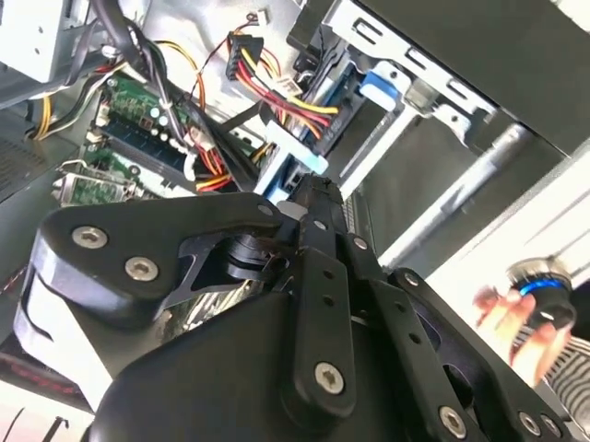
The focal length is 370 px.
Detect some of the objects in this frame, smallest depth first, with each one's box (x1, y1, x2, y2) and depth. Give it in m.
- multicolored wire bundle: [237, 49, 338, 139]; 0.175 m
- black power connector: [226, 33, 264, 81]; 0.179 m
- multicolored wire bundle: [156, 41, 231, 192]; 0.299 m
- green circuit board: [109, 76, 188, 131]; 0.321 m
- multicolored wire bundle: [28, 96, 52, 141]; 0.330 m
- green circuit board: [82, 147, 138, 182]; 0.357 m
- green circuit board: [70, 179, 124, 205]; 0.381 m

